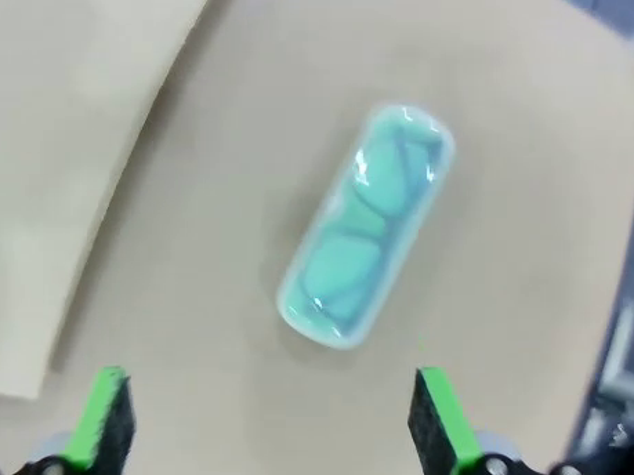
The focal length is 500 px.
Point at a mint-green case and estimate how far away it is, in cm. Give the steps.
Location: (350, 257)
Edge pixels: (309, 338), (423, 110)
Apparent size = √((423 - 309)² + (338 - 110)²) = 255 px
Real size ≈ 16.5 cm
Distance = focal length × real size / apparent size = 500 × 16.5 / 255 = 32.4 cm
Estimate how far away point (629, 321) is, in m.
1.33
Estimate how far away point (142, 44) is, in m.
0.27
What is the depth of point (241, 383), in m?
0.32
